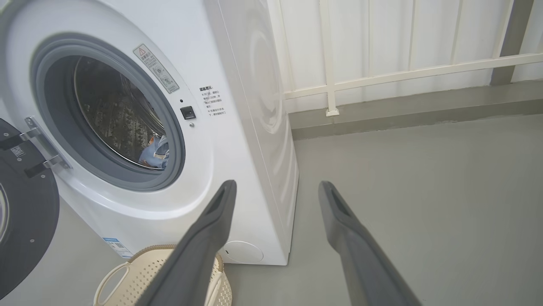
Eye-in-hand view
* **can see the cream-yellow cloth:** N.
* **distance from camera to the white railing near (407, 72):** 107.2cm.
